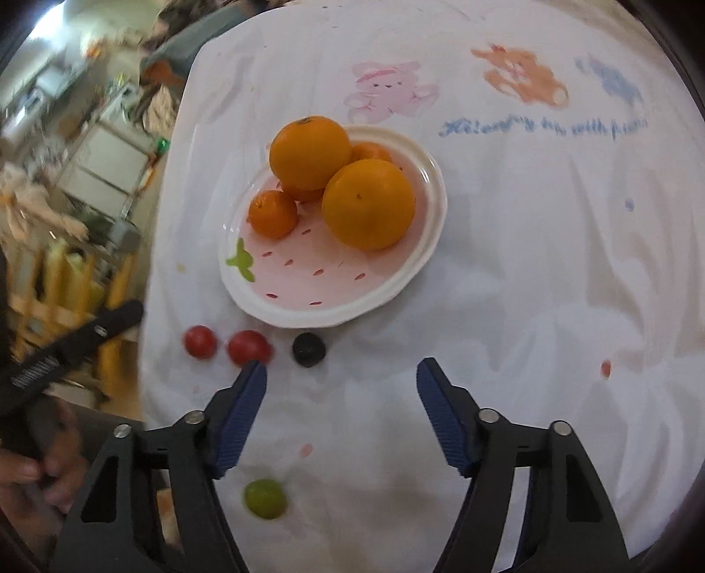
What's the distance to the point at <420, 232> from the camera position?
0.177 m.
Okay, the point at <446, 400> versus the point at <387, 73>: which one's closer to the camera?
The point at <446, 400>.
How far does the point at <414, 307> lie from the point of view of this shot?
0.173 m.
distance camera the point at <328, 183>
0.178 m.
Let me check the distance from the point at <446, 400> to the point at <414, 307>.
0.097 m.
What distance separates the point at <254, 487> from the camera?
0.147 m.
